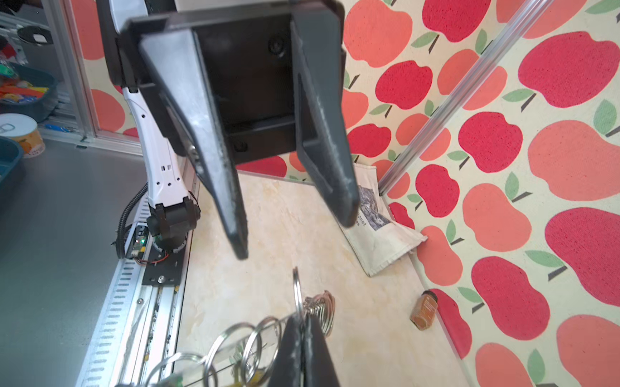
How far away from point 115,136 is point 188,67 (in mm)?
785

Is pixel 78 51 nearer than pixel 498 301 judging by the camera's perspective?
Yes

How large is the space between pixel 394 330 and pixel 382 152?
0.57 m

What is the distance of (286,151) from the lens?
14.3cm

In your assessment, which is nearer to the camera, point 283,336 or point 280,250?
point 283,336

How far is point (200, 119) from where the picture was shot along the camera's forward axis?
7.6 centimetres

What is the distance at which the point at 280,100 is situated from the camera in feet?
0.42

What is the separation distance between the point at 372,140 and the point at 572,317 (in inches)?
25.32

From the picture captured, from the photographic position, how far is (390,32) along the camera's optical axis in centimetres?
62.5

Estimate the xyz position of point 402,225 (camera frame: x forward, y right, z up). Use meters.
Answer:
(0.958, 0.359, -0.116)

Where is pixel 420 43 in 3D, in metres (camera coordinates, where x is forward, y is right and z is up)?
(0.662, 0.297, 0.381)

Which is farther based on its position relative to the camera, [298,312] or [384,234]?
[384,234]

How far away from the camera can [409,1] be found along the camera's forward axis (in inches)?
22.97

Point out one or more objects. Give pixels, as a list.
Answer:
- split ring [298, 295]

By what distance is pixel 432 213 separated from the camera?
850mm

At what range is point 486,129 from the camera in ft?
2.38

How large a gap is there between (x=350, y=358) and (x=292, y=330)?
579 millimetres

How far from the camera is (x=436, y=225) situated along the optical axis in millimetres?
832
